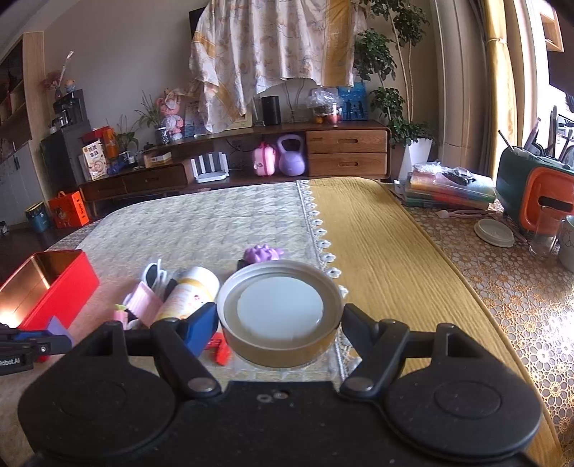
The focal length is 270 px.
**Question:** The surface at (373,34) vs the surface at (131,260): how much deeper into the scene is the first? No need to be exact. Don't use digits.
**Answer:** Seventy-seven centimetres

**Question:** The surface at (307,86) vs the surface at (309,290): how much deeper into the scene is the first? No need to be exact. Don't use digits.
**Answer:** One hundred fifty-one centimetres

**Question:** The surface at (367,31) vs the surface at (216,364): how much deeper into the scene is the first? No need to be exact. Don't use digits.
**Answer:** Ninety-six centimetres

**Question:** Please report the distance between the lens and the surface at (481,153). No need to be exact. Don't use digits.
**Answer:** One hundred twenty-seven centimetres

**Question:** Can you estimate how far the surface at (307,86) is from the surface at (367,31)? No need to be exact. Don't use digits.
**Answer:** Sixty centimetres

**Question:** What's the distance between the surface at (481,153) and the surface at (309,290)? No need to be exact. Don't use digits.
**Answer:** One hundred eighty centimetres

